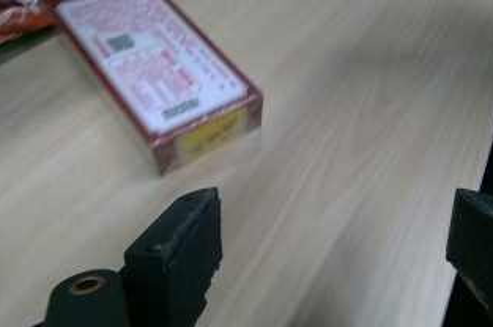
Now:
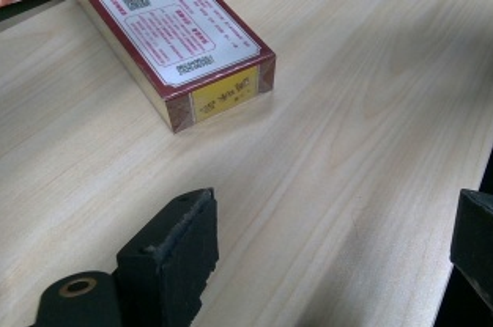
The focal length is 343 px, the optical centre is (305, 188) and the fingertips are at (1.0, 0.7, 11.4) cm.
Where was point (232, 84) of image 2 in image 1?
[219, 126]
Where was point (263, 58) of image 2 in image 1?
[250, 100]
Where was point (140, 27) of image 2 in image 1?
[125, 70]
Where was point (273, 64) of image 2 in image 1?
[261, 103]
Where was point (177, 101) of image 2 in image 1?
[163, 148]
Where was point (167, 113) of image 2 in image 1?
[154, 159]
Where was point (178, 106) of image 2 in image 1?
[165, 151]
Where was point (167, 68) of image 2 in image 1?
[153, 113]
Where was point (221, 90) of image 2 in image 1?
[208, 133]
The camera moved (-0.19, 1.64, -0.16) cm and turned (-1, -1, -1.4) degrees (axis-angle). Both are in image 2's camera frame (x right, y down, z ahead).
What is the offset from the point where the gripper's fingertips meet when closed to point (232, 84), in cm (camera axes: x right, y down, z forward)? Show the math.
Same point in image 1: (219, 126)
Lens distortion: small
With the camera's turn undone = (219, 126) rotated by (1, 1, 1.4) degrees = (227, 118)
Disparity in y = 118 - 84 = 34 px
Pixels from centre = 118 - 188 = -70 px
Depth = (focal length × move down - pixels from centre × move ahead) / disparity = (343 × 1.64 - (-70) × (-0.16)) / 34 = (562.52 - 11.2) / 34 = 551.32 / 34 = 16.2 cm
Right of the camera = (x - centre x) × depth / focal length = (232 - 305) × 16.2 / 343 = -3.4 cm
Down from the camera = (y - centre y) × depth / focal length = (84 - 188) × 16.2 / 343 = -4.9 cm
From the fingertips = (right, down, depth) - fingertips = (-3.4, -4.9, 16.2) - (1.0, 0.7, 11.4) = (-4.4, -5.6, 4.8) cm
Between the fingers? no
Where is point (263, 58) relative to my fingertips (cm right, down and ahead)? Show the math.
Same point in image 1: (250, 100)
Lens distortion: small
With the camera's turn undone = (250, 100) rotated by (1, 1, 1.4) degrees = (258, 93)
Disparity in y = 93 - 58 = 35 px
Pixels from centre = 93 - 188 = -95 px
Depth = (focal length × move down - pixels from centre × move ahead) / disparity = (343 × 1.64 - (-95) × (-0.16)) / 35 = (562.52 - 15.2) / 35 = 547.32 / 35 = 15.6 cm
Right of the camera = (x - centre x) × depth / focal length = (263 - 305) × 15.6 / 343 = -1.9 cm
Down from the camera = (y - centre y) × depth / focal length = (58 - 188) × 15.6 / 343 = -5.9 cm
From the fingertips = (right, down, depth) - fingertips = (-1.9, -5.9, 15.6) - (1.0, 0.7, 11.4) = (-2.9, -6.6, 4.2) cm
Between the fingers? no
